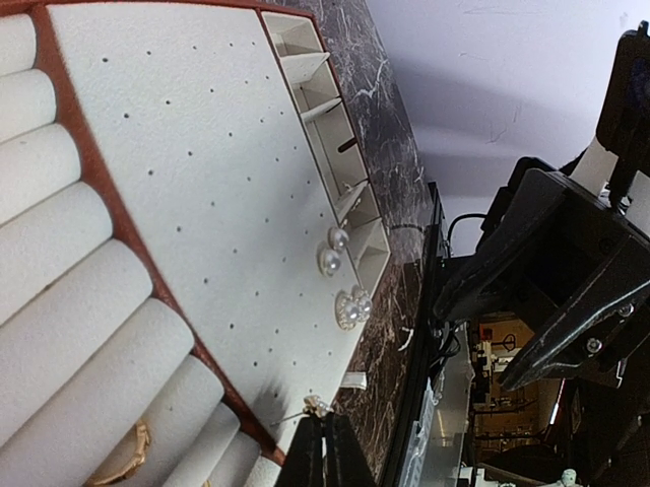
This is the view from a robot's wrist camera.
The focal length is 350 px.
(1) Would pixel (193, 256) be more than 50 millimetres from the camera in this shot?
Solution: yes
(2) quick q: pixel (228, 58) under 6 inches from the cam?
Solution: yes
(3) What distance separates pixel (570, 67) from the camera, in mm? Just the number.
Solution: 381
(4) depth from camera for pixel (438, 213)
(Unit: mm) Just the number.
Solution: 545
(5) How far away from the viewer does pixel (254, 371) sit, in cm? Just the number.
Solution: 9
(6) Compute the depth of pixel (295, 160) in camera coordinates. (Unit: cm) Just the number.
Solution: 13
